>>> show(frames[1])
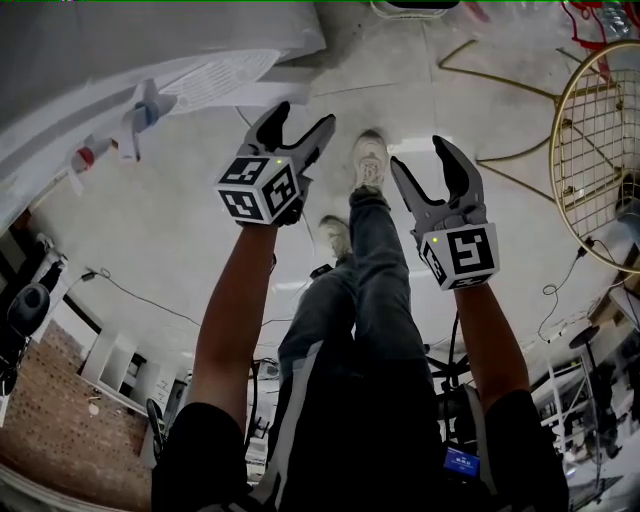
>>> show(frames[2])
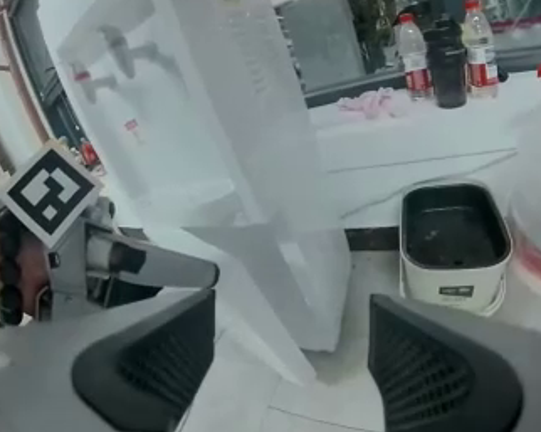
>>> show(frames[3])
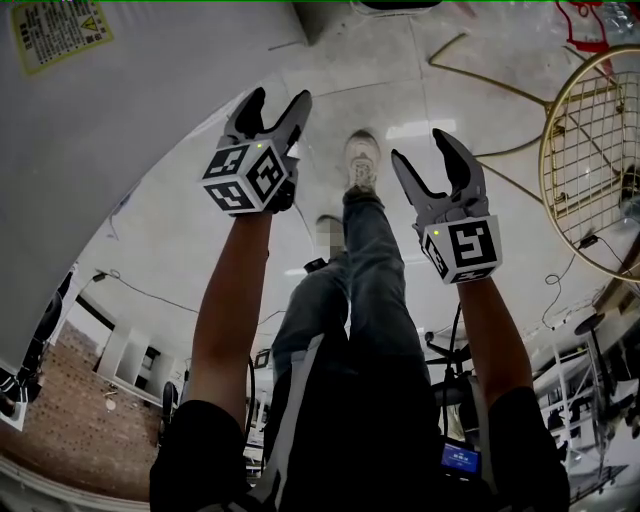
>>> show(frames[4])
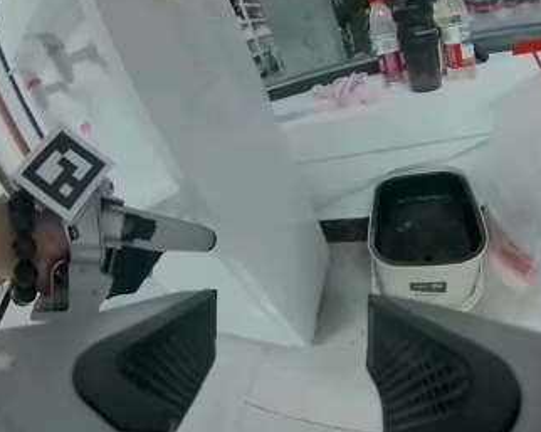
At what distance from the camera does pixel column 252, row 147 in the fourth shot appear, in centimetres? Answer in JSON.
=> {"result_cm": 41.4}
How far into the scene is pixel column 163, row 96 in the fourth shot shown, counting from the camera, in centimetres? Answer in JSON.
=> {"result_cm": 25.6}
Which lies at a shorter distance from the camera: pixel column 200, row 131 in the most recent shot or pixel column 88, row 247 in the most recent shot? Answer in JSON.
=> {"result": "pixel column 88, row 247 in the most recent shot"}
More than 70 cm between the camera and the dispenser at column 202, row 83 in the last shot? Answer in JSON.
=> {"result": false}
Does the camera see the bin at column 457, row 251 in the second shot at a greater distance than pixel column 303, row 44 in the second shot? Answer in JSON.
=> {"result": false}
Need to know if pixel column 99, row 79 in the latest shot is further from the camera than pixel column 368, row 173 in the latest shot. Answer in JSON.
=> {"result": false}
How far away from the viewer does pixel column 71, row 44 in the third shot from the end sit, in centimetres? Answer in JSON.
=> {"result_cm": 27.8}
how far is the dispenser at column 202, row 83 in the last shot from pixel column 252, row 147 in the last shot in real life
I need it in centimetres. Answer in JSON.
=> {"result_cm": 13.8}
